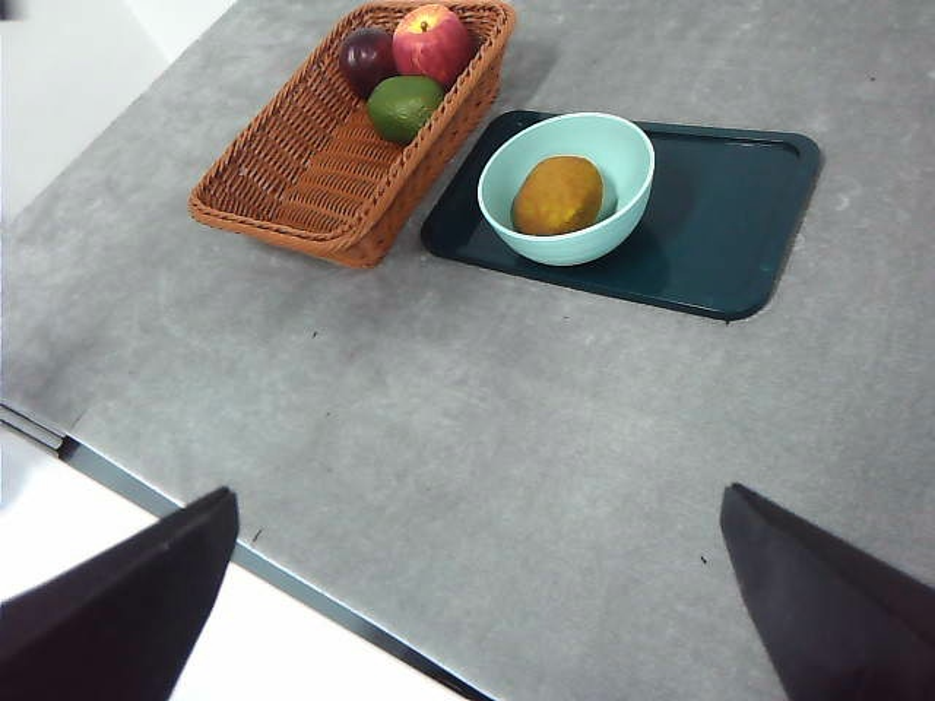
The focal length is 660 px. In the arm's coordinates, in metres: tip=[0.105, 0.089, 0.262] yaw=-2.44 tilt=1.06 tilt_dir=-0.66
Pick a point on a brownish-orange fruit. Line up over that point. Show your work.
Brownish-orange fruit: pixel (555, 194)
Where the gripper would land: below the image
Error right in the image ~ -0.013 m
Error up in the image ~ 0.307 m
Image right, in the arm's axes = (cos(yaw), sin(yaw)) = (cos(-2.44), sin(-2.44)) = (-0.764, -0.645)
Image up, in the arm's axes = (-sin(yaw), cos(yaw)) = (0.645, -0.764)
Move = error right * image right + error up * image up = -0.013 * (-0.764, -0.645) + 0.307 * (0.645, -0.764) = (0.208, -0.226) m
Goal = tip + move = (0.105, 0.089) + (0.208, -0.226) = (0.313, -0.137) m
Distance to move = sqrt(0.208**2 + (-0.226)**2) = 0.307 m
Lined up before moving (within 0.02 m)? 0.307 >= 0.02, so no
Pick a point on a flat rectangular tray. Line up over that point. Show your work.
Flat rectangular tray: pixel (725, 218)
Where the gripper would land: below the image
Error right in the image ~ 0.094 m
Error up in the image ~ 0.297 m
Image right, in the arm's axes = (cos(yaw), sin(yaw)) = (cos(-2.44), sin(-2.44)) = (-0.764, -0.645)
Image up, in the arm's axes = (-sin(yaw), cos(yaw)) = (0.645, -0.764)
Move = error right * image right + error up * image up = 0.094 * (-0.764, -0.645) + 0.297 * (0.645, -0.764) = (0.120, -0.288) m
Goal = tip + move = (0.105, 0.089) + (0.120, -0.288) = (0.225, -0.199) m
Distance to move = sqrt(0.120**2 + (-0.288)**2) = 0.312 m
Lined up before moving (within 0.02 m)? 0.312 >= 0.02, so no
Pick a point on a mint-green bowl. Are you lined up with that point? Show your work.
Mint-green bowl: pixel (563, 136)
Where the gripper would land: below the image
Error right in the image ~ -0.003 m
Error up in the image ~ 0.367 m
Image right, in the arm's axes = (cos(yaw), sin(yaw)) = (cos(-2.44), sin(-2.44)) = (-0.764, -0.645)
Image up, in the arm's axes = (-sin(yaw), cos(yaw)) = (0.645, -0.764)
Move = error right * image right + error up * image up = -0.003 * (-0.764, -0.645) + 0.367 * (0.645, -0.764) = (0.239, -0.278) m
Goal = tip + move = (0.105, 0.089) + (0.239, -0.278) = (0.344, -0.189) m
Distance to move = sqrt(0.239**2 + (-0.278)**2) = 0.367 m
Lined up (within 0.02 m)? 0.367 >= 0.02, so no
